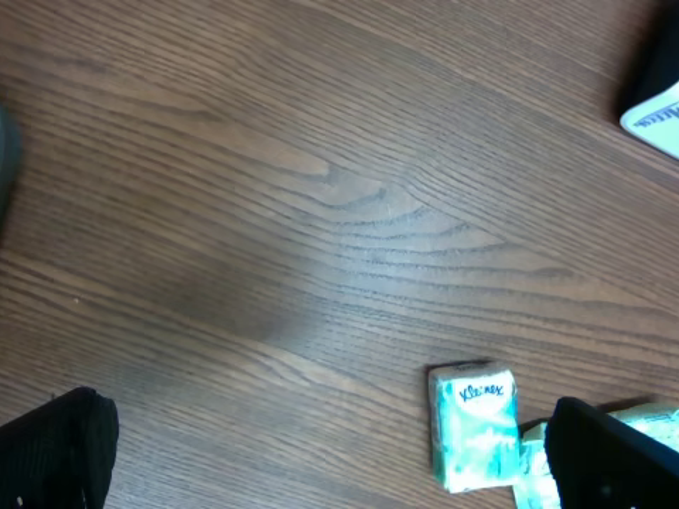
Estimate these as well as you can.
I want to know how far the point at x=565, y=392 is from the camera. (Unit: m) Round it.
0.33 metres

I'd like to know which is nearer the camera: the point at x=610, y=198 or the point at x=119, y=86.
the point at x=119, y=86

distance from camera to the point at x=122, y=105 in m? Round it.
0.27 metres

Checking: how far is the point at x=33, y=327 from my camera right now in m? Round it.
0.27 metres

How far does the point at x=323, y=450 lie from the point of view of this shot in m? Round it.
0.30 metres

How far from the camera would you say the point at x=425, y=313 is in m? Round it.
0.31 metres

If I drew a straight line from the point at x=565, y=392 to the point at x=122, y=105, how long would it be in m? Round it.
0.35 metres

